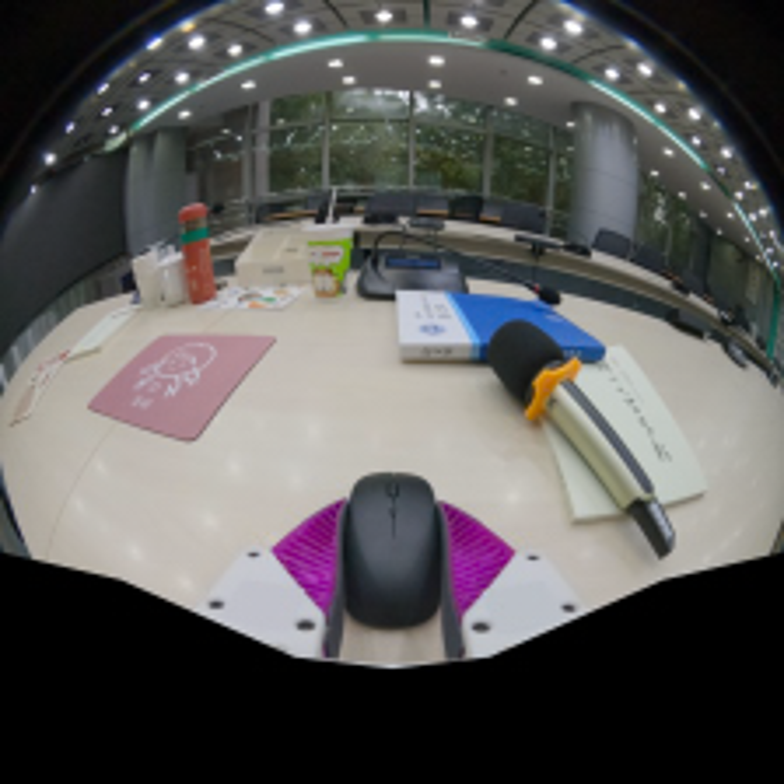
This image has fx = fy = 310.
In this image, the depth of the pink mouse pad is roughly 30.9 cm.
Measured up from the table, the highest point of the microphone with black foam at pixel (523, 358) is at 7.1 cm.
